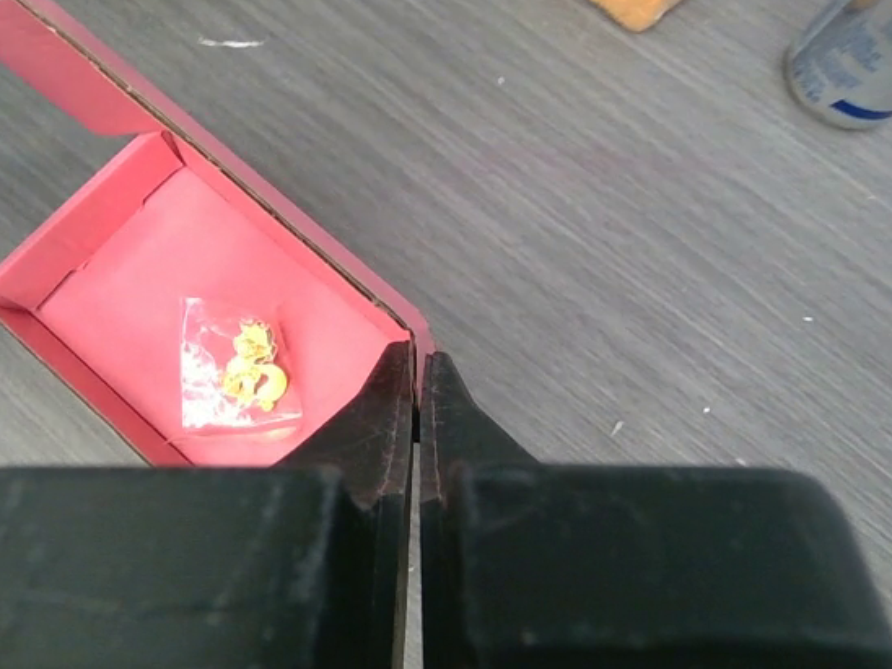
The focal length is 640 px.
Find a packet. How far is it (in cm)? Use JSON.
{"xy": [236, 383], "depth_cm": 21.0}
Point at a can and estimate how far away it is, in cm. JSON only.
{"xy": [870, 56], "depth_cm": 23.5}
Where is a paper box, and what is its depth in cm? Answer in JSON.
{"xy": [174, 220], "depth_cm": 22.8}
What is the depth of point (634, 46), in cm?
27.6
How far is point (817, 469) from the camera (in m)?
0.228
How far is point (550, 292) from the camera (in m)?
0.240
